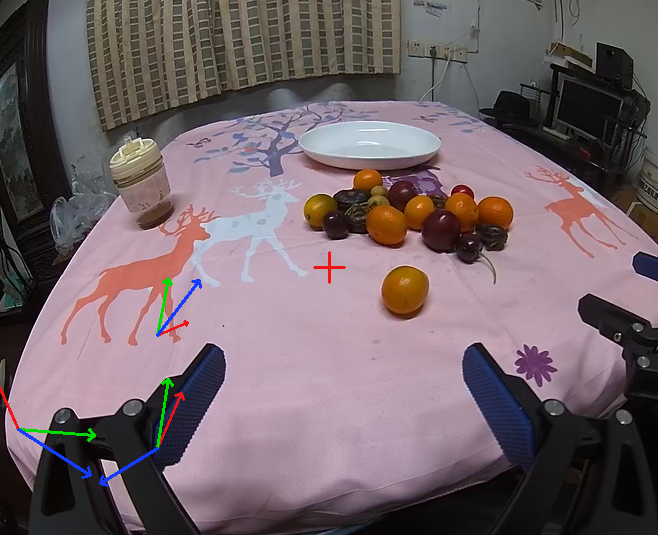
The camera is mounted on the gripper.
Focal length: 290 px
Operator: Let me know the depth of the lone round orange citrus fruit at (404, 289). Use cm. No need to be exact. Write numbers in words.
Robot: twenty-one centimetres
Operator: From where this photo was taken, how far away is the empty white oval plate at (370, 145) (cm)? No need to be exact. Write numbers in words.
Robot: fifty-two centimetres
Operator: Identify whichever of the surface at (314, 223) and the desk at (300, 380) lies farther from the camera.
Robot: the surface at (314, 223)
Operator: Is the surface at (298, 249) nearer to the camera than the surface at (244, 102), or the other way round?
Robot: the surface at (298, 249)
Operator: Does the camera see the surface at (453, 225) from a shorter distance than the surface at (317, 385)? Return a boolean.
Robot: false
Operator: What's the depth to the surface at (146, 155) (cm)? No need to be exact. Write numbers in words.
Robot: thirty-one centimetres
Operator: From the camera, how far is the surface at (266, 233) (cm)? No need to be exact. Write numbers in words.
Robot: thirty-two centimetres
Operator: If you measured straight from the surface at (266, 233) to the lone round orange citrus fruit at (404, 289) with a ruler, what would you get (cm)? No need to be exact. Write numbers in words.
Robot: eighteen centimetres
